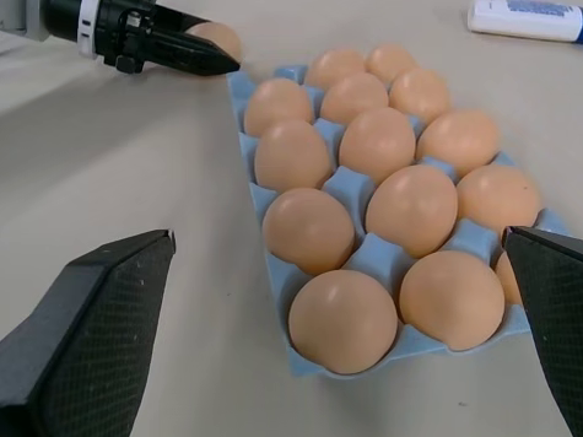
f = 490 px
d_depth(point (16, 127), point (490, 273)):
16.6 cm
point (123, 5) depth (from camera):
35.7 cm
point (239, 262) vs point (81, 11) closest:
point (239, 262)
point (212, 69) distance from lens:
38.8 cm
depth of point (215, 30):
39.2 cm
